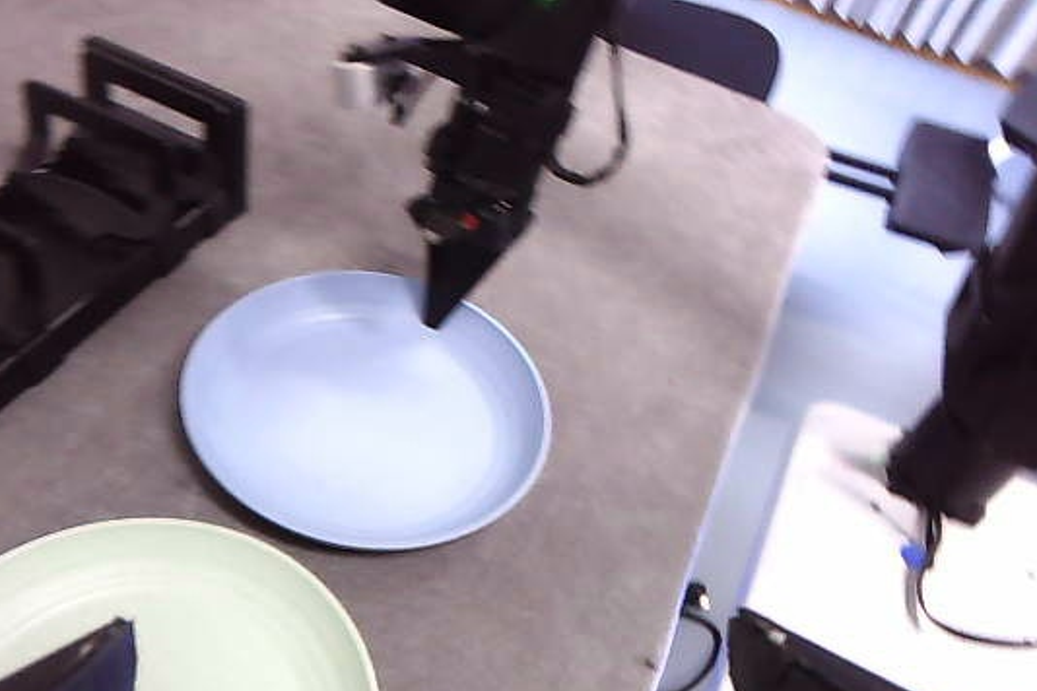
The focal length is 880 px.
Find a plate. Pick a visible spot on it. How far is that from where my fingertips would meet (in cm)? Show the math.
Where the fingertips would meet: pixel (434, 643), depth ≈ 13.3 cm
Plate: pixel (369, 429), depth ≈ 49.1 cm
Ahead = object depth − fingertip depth = 49.1 − 13.3 = 35.8 cm
Right of the fingertips ≈ -3.6 cm
Down from the fingertips ≈ -4.7 cm
Distance = √(ahead² + right² + down²) = √(35.8² + (-3.6)² + (-4.7)²) = 36.3 cm
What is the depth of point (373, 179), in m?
0.64
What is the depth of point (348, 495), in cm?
46.1
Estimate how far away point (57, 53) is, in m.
0.68
